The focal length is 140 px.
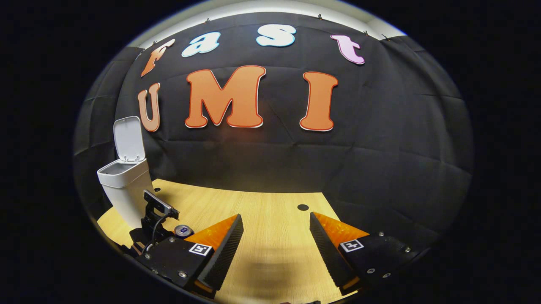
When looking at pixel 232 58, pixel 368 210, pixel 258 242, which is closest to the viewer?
pixel 258 242

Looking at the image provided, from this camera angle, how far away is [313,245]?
1.110ft

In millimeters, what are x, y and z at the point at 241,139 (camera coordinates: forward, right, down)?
(559, -124, -76)

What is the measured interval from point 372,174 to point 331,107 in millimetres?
500

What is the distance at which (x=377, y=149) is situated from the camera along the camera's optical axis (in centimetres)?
56.6

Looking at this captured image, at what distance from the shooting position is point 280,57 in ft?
1.40

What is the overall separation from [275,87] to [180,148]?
1.810 ft

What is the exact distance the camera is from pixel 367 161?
59.3 cm

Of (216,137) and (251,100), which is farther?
(216,137)

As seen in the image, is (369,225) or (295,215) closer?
(295,215)

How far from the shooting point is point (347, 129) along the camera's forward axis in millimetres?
540

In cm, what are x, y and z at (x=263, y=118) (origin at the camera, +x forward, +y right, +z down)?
(52.3, -2.8, -17.0)

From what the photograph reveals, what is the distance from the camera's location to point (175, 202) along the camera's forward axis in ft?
1.62

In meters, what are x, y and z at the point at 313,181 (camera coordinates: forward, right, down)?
(0.641, 0.212, 0.145)

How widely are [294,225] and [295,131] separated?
424mm

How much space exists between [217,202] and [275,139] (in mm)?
415

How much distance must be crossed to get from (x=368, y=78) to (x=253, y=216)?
0.93 m

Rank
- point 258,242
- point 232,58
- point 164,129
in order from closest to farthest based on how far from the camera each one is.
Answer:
point 258,242 → point 232,58 → point 164,129

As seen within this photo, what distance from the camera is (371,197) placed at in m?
0.64

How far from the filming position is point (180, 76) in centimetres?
43.8

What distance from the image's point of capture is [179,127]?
20.88 inches

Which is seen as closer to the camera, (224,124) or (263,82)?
(263,82)

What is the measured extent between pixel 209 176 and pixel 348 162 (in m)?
0.70
